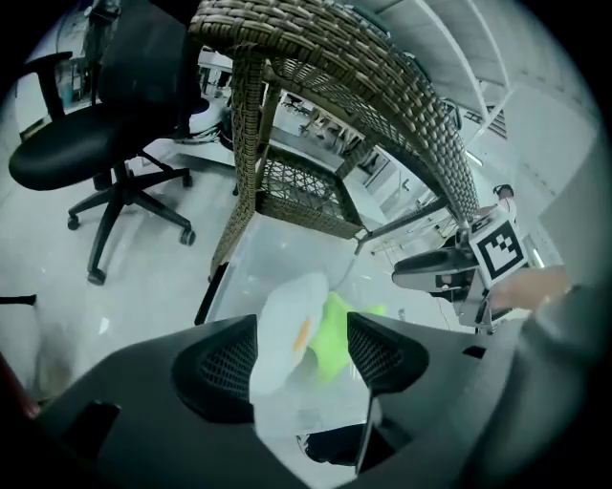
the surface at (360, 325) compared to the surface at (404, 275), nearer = the surface at (360, 325)
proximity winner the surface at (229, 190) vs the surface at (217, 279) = the surface at (217, 279)
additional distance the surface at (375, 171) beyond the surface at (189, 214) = 993 millimeters
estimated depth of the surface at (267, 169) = 471 millimeters
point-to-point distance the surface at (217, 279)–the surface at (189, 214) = 512 millimeters
